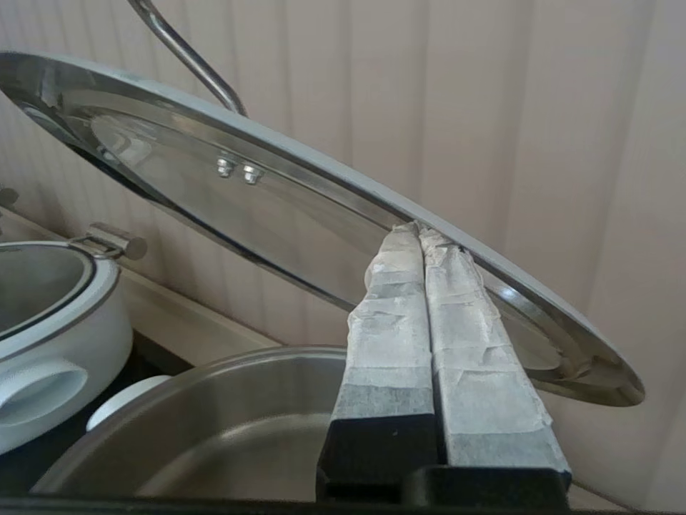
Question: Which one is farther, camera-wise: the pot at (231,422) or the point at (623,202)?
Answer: the pot at (231,422)

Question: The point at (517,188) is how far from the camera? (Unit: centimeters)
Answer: about 33.1 centimeters

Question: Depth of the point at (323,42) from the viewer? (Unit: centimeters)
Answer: about 39.6 centimeters

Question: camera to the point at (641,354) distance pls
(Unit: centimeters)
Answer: about 31.4 centimeters

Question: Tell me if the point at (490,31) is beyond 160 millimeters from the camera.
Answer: yes

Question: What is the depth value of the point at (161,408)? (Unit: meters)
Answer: about 0.394 meters

